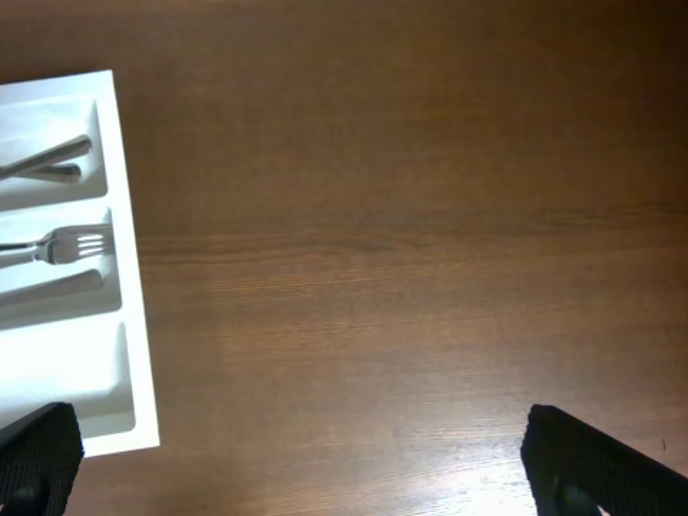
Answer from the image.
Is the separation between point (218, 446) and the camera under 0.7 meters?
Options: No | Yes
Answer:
Yes
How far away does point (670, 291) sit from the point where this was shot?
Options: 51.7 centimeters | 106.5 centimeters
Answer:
51.7 centimeters
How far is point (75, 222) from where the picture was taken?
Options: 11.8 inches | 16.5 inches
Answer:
16.5 inches
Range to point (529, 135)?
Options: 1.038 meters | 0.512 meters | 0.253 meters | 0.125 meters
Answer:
0.512 meters
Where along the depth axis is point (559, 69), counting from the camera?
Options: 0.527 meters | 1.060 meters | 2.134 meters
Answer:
0.527 meters
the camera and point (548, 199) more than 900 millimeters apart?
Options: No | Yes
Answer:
No
